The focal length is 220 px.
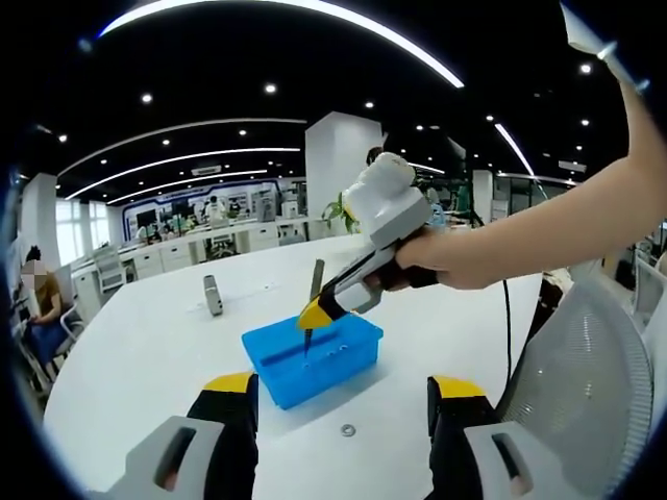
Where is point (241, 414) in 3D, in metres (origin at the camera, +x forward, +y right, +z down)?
(0.063, -0.040, 0.054)

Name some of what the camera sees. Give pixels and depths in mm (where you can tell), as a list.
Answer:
- tweezers (316, 279)
- container (344, 349): 246 mm
- mesh chair (594, 375)

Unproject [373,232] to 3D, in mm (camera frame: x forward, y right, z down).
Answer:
(181, 22, -32)

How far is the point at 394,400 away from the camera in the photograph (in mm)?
226

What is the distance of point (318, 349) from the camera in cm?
32.8

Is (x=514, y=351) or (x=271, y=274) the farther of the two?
(x=271, y=274)

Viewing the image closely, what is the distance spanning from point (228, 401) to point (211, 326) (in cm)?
40.5

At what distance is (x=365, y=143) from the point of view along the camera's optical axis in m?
2.96

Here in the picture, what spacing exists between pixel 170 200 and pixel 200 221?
1046 mm

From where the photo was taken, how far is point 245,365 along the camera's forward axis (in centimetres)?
28.9

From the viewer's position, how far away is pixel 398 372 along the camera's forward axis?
27.4cm

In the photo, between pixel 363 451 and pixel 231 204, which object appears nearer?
pixel 363 451

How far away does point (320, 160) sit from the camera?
3.15 meters

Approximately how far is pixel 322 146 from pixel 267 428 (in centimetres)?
353.7

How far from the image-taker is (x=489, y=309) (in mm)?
408

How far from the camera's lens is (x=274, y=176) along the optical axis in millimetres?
4837

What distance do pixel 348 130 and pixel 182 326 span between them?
3.27 metres

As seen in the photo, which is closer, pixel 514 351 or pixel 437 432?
pixel 437 432
